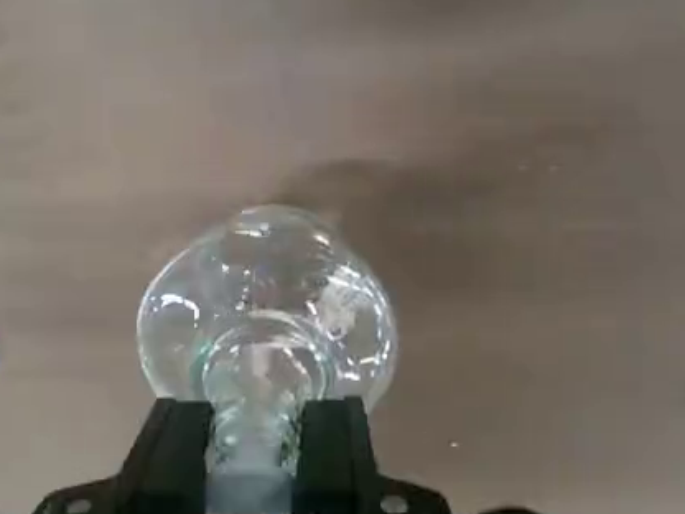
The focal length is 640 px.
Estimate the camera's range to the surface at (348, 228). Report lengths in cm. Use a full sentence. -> From where the picture was taken, the surface at (348, 228) is about 26.3 centimeters away.
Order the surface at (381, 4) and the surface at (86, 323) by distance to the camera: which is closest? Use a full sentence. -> Checking the surface at (381, 4) against the surface at (86, 323), the one with less depth is the surface at (381, 4).
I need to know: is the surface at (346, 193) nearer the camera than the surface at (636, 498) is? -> Yes.
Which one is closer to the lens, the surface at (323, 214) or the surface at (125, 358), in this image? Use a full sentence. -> For the surface at (323, 214) versus the surface at (125, 358), closer to the camera is the surface at (323, 214).
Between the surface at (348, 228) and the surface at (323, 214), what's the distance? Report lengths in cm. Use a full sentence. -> The segment joining the surface at (348, 228) and the surface at (323, 214) has a length of 1.2 centimeters.
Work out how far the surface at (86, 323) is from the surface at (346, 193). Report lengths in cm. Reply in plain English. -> Straight-line distance, the surface at (86, 323) to the surface at (346, 193): 14.7 centimeters.
